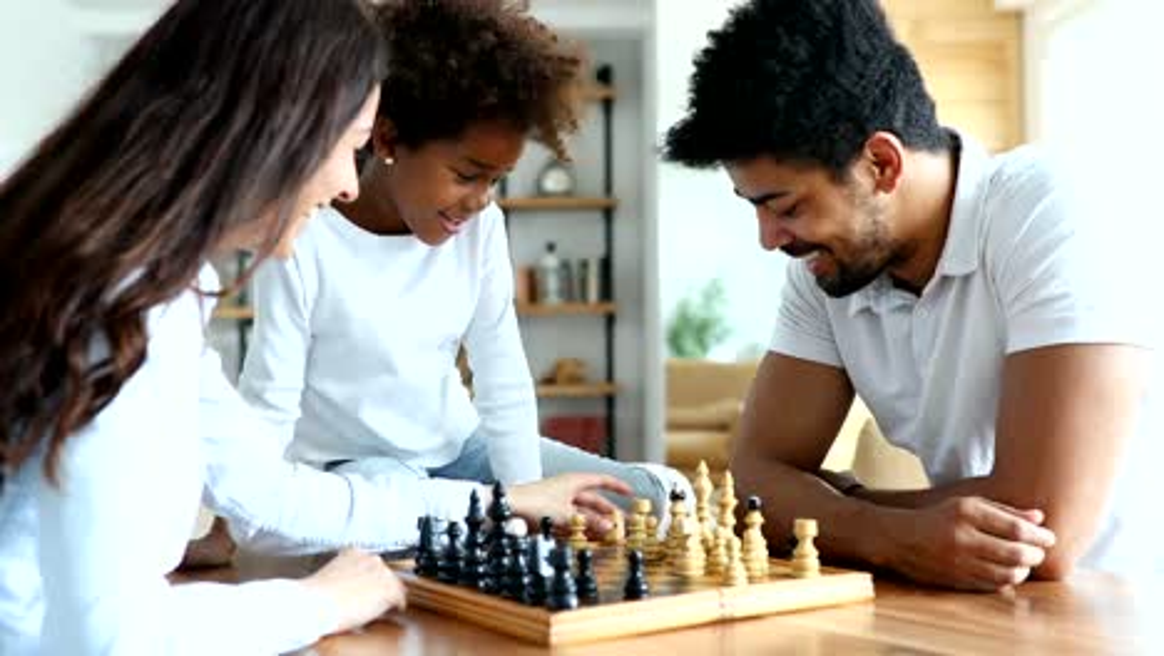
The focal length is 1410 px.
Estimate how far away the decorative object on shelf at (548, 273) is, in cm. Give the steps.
Opposite edges: (548, 241), (551, 305)
Actual span ≈ 34.1 cm
Span in the image = √((551 − 548)² + (305 − 241)²) = 64 px
Depth = focal length × actual span / span in the image = 1410 × 34.1 / 64 = 751.3 cm
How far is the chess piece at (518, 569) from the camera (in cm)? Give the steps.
Opposite edges: (522, 538), (514, 600)
Actual span ≈ 6.3 cm
Span in the image = √((522 − 514)² + (600 − 538)²) = 63 px
Depth = focal length × actual span / span in the image = 1410 × 6.3 / 63 = 141.0 cm
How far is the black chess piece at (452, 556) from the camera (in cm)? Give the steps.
Opposite edges: (457, 522), (448, 583)
Actual span ≈ 6.7 cm
Span in the image = √((457 − 448)² + (583 − 522)²) = 62 px
Depth = focal length × actual span / span in the image = 1410 × 6.7 / 62 = 152.4 cm
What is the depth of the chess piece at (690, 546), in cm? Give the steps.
Opposite edges: (684, 517), (695, 578)
Actual span ≈ 6.7 cm
Span in the image = √((695 − 684)² + (578 − 517)²) = 62 px
Depth = focal length × actual span / span in the image = 1410 × 6.7 / 62 = 152.4 cm
